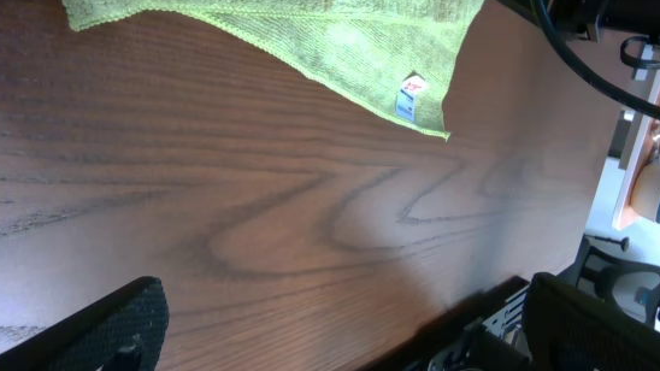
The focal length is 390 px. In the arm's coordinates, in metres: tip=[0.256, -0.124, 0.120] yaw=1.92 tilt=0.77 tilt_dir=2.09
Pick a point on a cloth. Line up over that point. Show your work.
Cloth: at (357, 5)
Going straight down, the gripper lands at: (144, 157)
Gap right in the image ~ 0.135 m
Gap up in the image ~ 0.071 m
Image right, in the arm's axes = (cos(yaw), sin(yaw)) = (cos(1.92), sin(1.92)) = (-0.342, 0.940)
Image up, in the arm's axes = (-sin(yaw), cos(yaw)) = (-0.940, -0.342)
Move = gap right * image right + gap up * image up = 0.135 * (-0.342, 0.940) + 0.071 * (-0.940, -0.342) = (-0.113, 0.103) m
Target = tip + move = (0.256, -0.124) + (-0.113, 0.103) = (0.143, -0.021) m
Distance to move = sqrt((-0.113)**2 + 0.103**2) = 0.153 m
Already lined up (within 0.02 m)? 0.153 >= 0.02, so no
